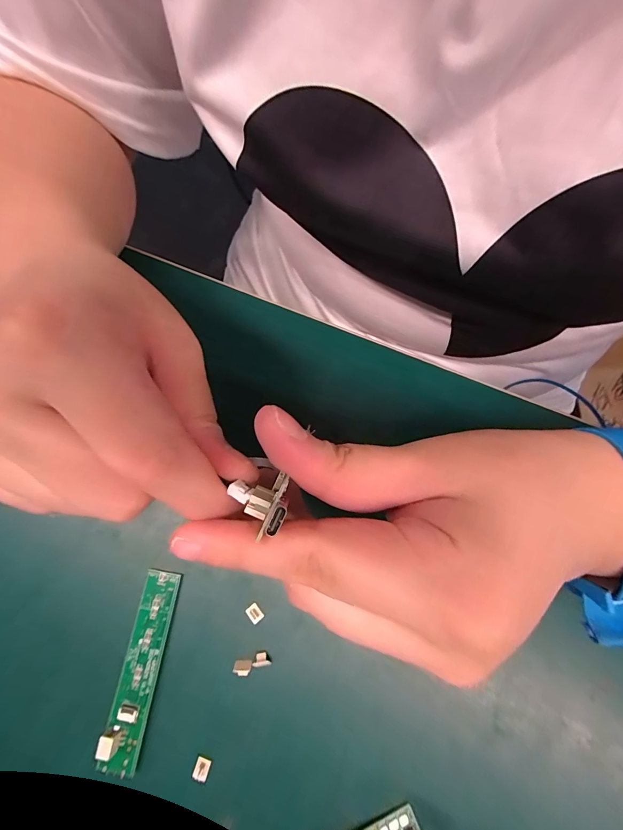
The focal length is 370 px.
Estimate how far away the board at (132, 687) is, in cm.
17.6
